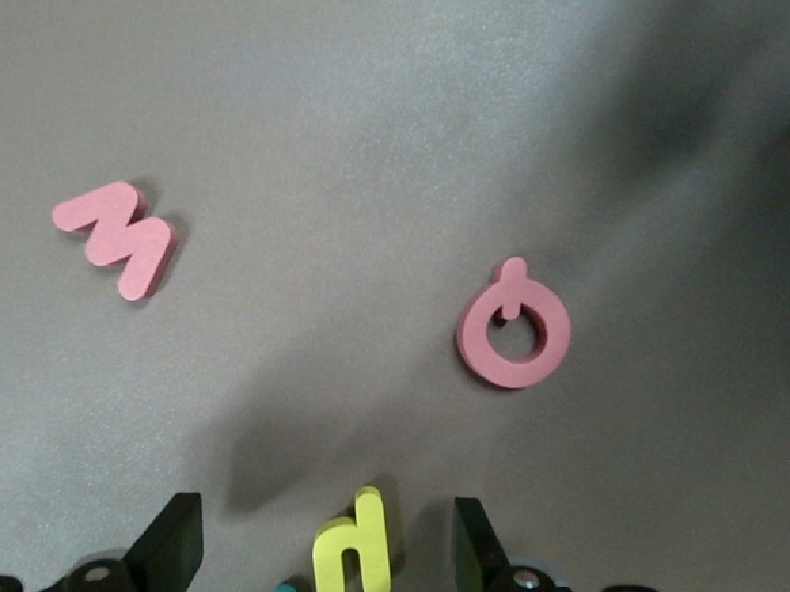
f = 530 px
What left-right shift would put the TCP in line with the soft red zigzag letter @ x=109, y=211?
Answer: 6.3 centimeters to the left
